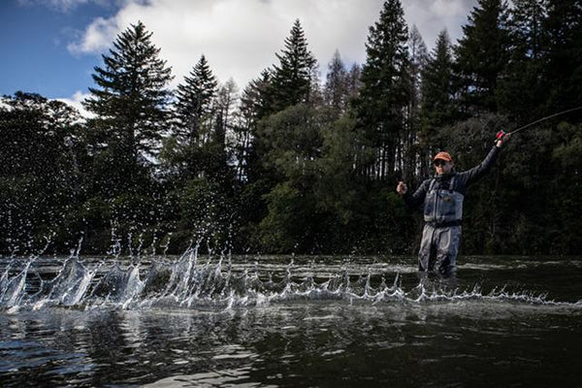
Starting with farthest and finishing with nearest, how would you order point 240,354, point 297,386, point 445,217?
point 445,217, point 240,354, point 297,386

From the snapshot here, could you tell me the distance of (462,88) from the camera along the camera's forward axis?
35531 millimetres

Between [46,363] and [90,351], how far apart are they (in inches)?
15.1

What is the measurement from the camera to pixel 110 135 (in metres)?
41.4

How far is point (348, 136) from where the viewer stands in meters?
32.5

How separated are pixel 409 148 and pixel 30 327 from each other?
3311cm

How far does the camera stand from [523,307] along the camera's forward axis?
5.68 m

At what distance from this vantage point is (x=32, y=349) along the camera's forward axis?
3.41 meters

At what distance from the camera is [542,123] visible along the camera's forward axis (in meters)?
27.0

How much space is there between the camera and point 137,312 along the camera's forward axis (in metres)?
5.28

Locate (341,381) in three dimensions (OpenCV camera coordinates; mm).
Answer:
(319, 1175, 2660)

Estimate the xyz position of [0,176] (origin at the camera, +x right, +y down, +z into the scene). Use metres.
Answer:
(-22.01, -1.36, 32.19)

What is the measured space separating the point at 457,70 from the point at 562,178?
503 inches

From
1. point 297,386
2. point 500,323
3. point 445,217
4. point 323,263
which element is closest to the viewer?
point 297,386

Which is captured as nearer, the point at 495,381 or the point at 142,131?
the point at 495,381

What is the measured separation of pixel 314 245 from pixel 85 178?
69.1ft

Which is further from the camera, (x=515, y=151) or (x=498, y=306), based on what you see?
(x=515, y=151)

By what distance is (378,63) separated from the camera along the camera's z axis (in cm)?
3872

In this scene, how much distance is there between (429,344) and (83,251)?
106ft

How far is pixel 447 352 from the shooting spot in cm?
334

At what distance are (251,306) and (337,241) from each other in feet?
90.3

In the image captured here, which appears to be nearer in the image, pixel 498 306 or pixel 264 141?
pixel 498 306

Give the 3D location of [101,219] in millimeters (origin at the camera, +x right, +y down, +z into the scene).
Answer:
(-15415, 2089, 34531)
